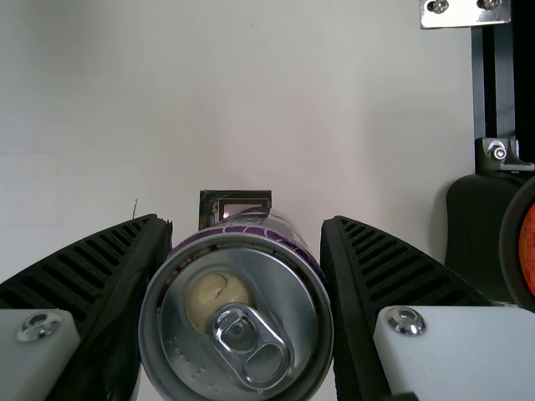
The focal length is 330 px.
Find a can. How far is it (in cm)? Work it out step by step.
Position in the image: (236, 317)
Opposite edges: (143, 304), (329, 304)
Size in the image = 329 - 143 = 186 px
Physical size ≈ 5.5 cm
Distance from the camera = focal length × physical size / size in the image = 330 × 5.5 / 186 = 9.8 cm
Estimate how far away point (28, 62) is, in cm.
28.0
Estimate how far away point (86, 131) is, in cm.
27.6
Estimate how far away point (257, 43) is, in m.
0.269
